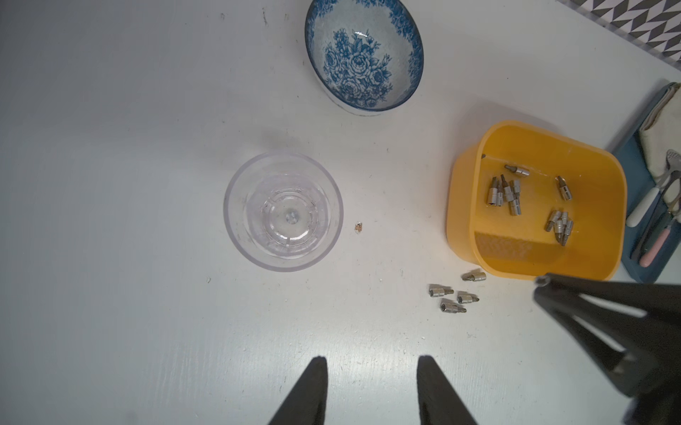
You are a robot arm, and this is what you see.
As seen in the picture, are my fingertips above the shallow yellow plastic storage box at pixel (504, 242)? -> No.
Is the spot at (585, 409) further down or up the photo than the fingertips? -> In the photo, the spot at (585, 409) appears further down.
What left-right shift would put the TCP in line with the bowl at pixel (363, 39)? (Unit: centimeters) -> It's 1.3 cm to the right.
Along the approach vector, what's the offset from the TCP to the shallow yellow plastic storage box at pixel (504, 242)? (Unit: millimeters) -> 231 mm in the pointing direction.
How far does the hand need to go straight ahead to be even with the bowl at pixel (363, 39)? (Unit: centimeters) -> 25.9 cm along the approach axis.
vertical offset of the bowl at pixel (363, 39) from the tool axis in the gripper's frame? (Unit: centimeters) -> The TCP, moving up or down in the gripper frame to center on the bowl at pixel (363, 39), needs to go 13.8 cm up.
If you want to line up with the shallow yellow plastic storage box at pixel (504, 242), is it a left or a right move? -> Right!
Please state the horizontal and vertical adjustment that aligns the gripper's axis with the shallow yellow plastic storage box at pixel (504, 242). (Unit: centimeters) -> Move the gripper 22.0 cm to the right and 9.3 cm down.
